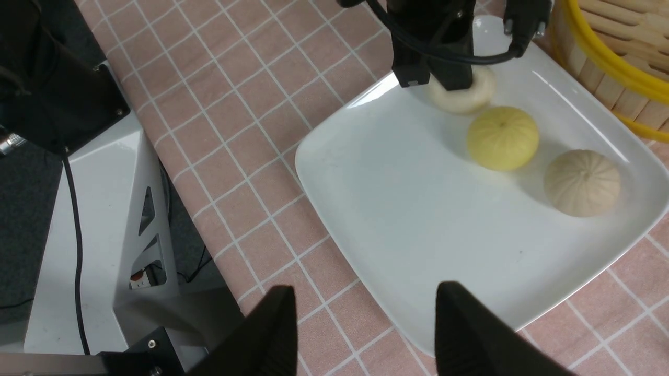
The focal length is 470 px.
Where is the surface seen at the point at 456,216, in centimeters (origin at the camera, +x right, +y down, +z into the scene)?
(9.4, 1.7, 40.3)

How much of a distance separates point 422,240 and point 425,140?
0.304ft

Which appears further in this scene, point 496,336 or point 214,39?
point 214,39

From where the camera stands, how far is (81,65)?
1.610 ft

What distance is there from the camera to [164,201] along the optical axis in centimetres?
59.6

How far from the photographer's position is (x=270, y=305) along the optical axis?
10.2 cm

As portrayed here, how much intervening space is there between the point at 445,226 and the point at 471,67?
139mm

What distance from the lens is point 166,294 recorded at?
26.52 inches

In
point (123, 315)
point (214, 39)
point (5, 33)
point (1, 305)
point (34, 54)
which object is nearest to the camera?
point (5, 33)

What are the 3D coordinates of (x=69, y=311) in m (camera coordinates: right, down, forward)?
(-0.339, 0.141, 0.586)

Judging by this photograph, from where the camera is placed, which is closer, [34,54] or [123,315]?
[34,54]

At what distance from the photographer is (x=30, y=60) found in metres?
0.423

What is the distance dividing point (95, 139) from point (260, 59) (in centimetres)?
20.4

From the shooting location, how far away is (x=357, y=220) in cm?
42.2

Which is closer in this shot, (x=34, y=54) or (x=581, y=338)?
(x=581, y=338)

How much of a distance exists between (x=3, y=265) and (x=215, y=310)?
3.525ft

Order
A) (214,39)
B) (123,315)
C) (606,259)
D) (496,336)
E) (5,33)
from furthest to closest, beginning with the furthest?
(123,315)
(214,39)
(5,33)
(606,259)
(496,336)

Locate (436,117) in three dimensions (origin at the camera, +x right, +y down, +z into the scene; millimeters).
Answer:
(84, -73, 434)

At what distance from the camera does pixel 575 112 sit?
1.312 ft

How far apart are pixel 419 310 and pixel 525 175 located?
0.143 meters

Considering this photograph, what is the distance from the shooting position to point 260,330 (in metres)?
0.091

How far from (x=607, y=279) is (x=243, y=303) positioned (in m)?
0.303

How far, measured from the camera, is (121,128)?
527mm
